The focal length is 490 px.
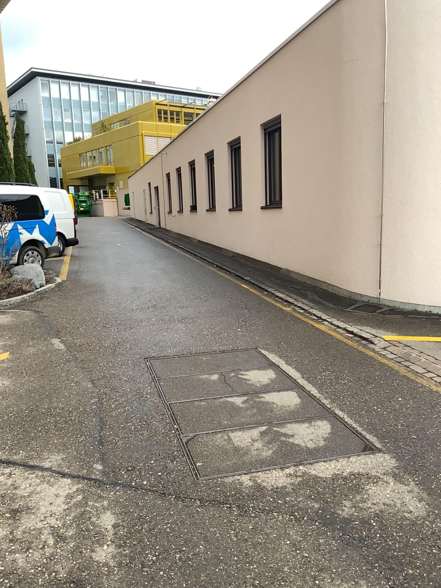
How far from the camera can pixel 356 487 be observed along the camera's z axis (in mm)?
2676

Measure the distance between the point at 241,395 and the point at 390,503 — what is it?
160 cm

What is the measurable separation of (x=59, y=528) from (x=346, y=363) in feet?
10.3

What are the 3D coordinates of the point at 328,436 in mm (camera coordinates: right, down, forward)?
(725, 991, 3256)

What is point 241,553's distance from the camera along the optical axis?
218 centimetres

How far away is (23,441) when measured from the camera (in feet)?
10.4

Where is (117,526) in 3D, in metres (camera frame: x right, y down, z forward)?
(-0.49, 1.15, 2.35)

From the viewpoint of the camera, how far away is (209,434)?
3285mm

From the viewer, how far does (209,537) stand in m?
2.27

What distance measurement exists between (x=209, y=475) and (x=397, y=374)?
2.38 m

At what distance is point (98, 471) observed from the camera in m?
2.83

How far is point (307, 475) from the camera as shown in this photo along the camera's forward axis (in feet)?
9.15

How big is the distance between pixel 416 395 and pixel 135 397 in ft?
7.47

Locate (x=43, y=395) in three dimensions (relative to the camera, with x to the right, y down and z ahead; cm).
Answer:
(-141, 86, 392)

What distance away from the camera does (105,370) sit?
14.8 ft

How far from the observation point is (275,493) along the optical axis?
103 inches

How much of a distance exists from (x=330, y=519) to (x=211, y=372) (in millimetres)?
2171
